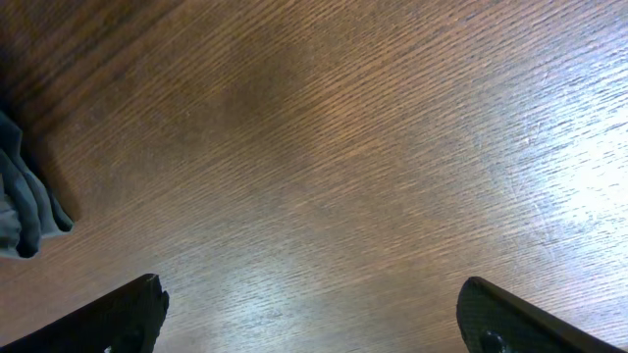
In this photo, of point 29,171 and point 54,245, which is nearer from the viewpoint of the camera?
point 29,171

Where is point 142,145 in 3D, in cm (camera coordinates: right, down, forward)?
(-10.4, -1.8, 19.5)

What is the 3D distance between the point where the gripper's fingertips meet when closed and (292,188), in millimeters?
95

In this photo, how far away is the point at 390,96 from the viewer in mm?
156

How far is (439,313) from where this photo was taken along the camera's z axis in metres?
0.199

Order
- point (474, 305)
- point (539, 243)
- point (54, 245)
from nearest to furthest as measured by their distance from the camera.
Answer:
1. point (474, 305)
2. point (539, 243)
3. point (54, 245)

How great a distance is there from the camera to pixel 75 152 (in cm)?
20.8

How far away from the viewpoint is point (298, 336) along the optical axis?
231mm

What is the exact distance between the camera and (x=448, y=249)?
180 mm

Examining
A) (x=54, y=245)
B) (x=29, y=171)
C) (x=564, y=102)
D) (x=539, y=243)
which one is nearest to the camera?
(x=564, y=102)

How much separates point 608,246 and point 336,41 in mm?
173

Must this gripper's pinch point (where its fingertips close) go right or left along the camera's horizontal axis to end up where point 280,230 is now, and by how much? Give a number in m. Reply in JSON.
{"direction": "left", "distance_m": 0.019}

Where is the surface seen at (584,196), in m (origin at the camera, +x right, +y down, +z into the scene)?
(0.134, 0.010, 0.155)

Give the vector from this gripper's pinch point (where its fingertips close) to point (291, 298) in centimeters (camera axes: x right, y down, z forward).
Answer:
(-1.3, 5.0, 12.3)

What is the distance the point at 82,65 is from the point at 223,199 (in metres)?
0.112

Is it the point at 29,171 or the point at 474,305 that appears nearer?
the point at 474,305

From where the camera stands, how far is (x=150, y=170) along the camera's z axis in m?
0.201

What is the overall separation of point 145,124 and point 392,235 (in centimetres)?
16.0

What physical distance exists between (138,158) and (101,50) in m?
0.064

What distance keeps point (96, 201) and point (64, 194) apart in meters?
0.027

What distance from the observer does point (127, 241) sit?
229 millimetres

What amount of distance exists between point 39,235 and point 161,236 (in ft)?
0.323

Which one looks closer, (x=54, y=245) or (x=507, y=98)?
(x=507, y=98)

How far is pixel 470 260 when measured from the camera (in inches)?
7.10

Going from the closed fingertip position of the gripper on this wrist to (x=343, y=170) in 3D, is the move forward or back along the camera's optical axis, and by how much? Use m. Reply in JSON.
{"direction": "forward", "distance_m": 0.080}

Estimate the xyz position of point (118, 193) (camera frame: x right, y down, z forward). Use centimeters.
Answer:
(-13.1, 1.2, 21.4)

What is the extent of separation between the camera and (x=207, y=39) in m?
0.163
